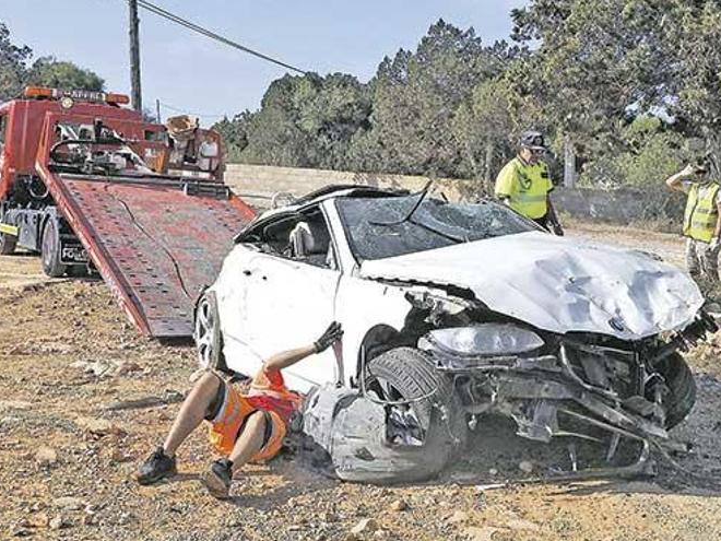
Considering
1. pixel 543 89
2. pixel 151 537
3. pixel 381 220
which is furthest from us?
pixel 543 89

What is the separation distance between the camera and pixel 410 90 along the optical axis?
1549 inches

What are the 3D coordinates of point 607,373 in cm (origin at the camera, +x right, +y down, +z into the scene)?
(122, 51, 485)

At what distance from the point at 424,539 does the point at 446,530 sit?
0.14 metres

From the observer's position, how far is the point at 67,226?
12.7 metres

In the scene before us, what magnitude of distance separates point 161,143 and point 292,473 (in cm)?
995

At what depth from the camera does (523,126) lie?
23.9 m

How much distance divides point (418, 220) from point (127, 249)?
5.15m

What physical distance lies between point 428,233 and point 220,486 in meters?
2.15

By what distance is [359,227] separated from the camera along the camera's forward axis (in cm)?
597

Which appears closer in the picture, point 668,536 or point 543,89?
point 668,536

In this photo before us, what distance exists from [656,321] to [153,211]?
25.4ft

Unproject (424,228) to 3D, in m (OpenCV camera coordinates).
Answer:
(0.39, -0.25, 6.07)

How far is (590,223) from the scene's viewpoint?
30994 millimetres

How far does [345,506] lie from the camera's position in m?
4.63

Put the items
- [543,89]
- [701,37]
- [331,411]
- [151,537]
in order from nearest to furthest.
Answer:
1. [151,537]
2. [331,411]
3. [701,37]
4. [543,89]

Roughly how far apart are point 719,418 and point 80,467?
421 centimetres

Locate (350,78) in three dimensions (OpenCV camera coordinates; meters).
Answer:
(-0.59, -11.10, 57.30)

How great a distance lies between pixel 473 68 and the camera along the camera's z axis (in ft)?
127

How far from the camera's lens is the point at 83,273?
44.0 feet

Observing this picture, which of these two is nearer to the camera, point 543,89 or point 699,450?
point 699,450

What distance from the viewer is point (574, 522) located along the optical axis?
443 centimetres

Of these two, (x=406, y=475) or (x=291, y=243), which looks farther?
(x=291, y=243)
